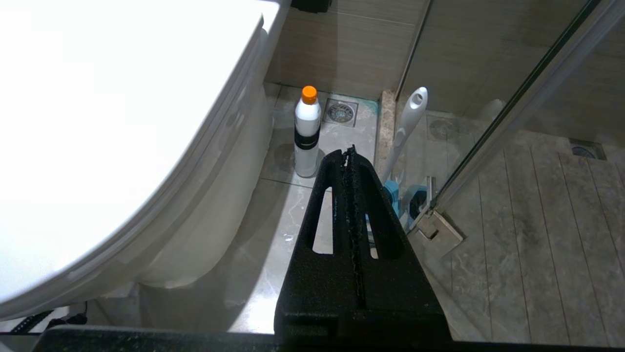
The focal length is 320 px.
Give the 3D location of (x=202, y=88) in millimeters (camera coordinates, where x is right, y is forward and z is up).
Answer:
(-143, 404, 119)

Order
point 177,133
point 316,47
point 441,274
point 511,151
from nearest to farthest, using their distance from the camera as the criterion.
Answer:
point 511,151 < point 177,133 < point 441,274 < point 316,47

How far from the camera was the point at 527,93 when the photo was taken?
27.1cm

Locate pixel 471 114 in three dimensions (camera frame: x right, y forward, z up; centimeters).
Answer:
(18.9, 37.4, 8.0)

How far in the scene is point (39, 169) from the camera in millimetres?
336

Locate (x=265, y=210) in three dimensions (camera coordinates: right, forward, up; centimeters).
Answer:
(-12.2, 80.3, -7.5)

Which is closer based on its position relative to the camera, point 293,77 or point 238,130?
point 238,130

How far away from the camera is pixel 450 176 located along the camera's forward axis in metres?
0.40

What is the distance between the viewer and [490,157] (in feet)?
1.09

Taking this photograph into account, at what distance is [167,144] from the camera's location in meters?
0.36

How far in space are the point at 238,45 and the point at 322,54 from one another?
50.3 cm

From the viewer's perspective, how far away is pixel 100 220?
1.018ft

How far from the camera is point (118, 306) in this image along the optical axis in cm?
67.3

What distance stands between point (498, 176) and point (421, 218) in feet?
0.53

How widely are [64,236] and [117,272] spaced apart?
2.93 inches

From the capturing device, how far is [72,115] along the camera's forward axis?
0.38 meters

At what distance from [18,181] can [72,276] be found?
0.12 meters

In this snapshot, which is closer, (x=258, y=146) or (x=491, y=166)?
(x=491, y=166)

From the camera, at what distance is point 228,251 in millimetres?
744

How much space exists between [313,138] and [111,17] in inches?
16.76

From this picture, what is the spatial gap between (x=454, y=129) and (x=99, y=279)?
45.9 centimetres

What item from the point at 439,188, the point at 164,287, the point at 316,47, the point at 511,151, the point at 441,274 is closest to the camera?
the point at 511,151
